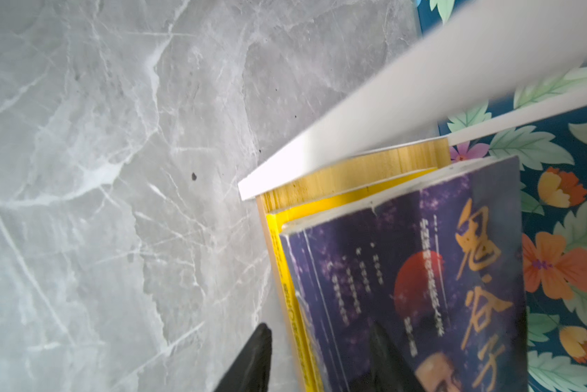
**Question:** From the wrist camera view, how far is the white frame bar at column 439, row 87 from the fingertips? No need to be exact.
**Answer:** about 9 cm

